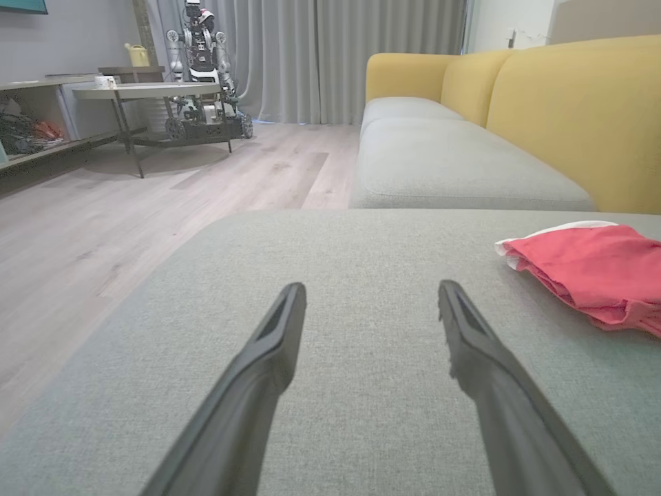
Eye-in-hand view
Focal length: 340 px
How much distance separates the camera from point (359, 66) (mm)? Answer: 3456
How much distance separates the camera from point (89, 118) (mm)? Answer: 2173
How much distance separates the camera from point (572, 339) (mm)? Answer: 264
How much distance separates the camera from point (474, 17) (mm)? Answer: 2774
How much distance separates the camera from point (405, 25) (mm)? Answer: 3232
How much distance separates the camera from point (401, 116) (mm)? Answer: 1575
